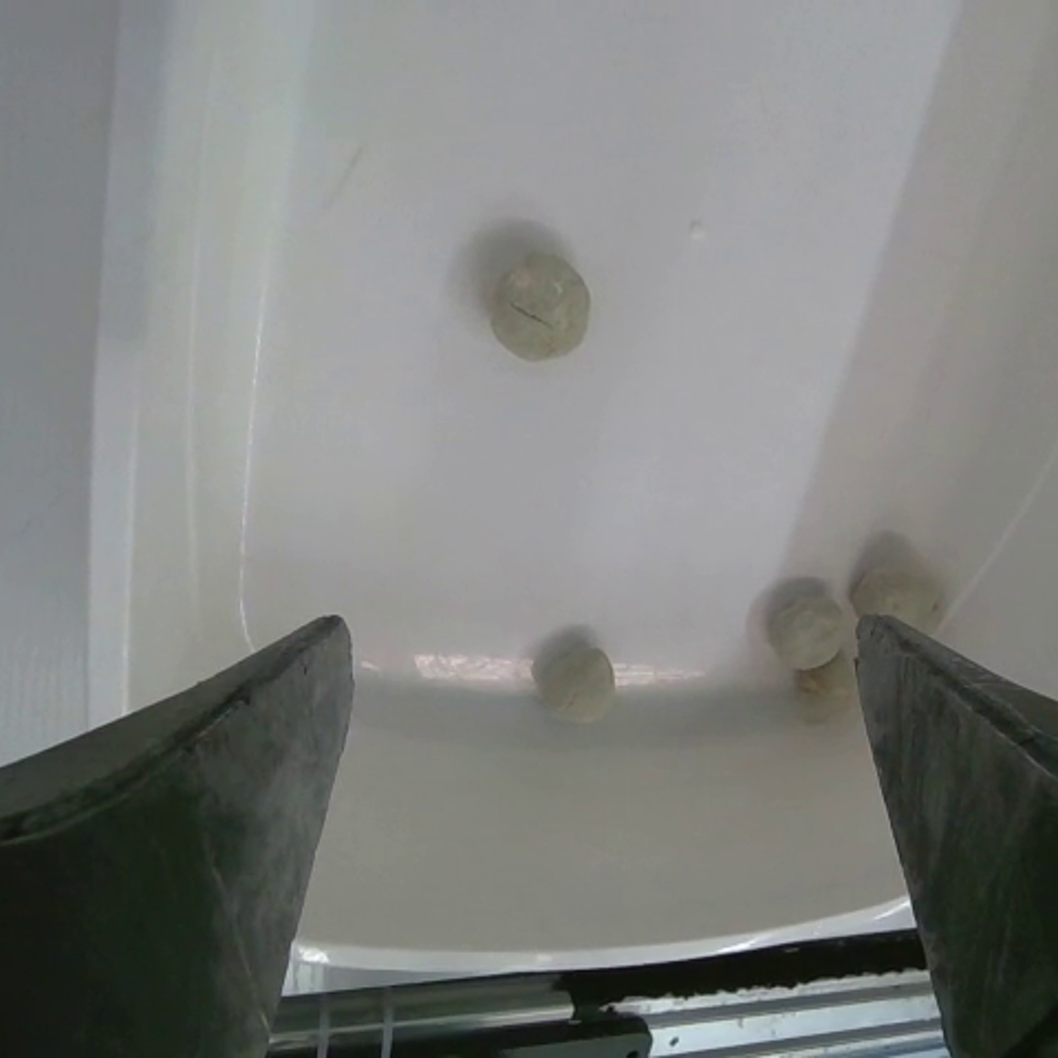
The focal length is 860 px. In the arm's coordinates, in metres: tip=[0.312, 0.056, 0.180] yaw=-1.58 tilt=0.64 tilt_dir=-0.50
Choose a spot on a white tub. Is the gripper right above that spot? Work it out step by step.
White tub: at (675, 177)
Spot straight below the gripper: (452, 443)
Error right in the image ≈ 0.082 m
Error up in the image ≈ 0.087 m
Image right, in the arm's axes = (cos(yaw), sin(yaw)) = (cos(-1.58), sin(-1.58)) = (-0.009, -1.000)
Image up, in the arm's axes = (-sin(yaw), cos(yaw)) = (1.000, -0.009)
Move = error right × image right + error up × image up = 0.082 × (-0.009, -1.000) + 0.087 × (1.000, -0.009) = (0.086, -0.083) m
Target = tip + move = (0.312, 0.056) + (0.086, -0.083) = (0.398, -0.027) m
Length of the move = √(0.086² + (-0.083)²) = 0.120 m
Lined up (within 0.02 m)? 0.120 ≥ 0.02, so no
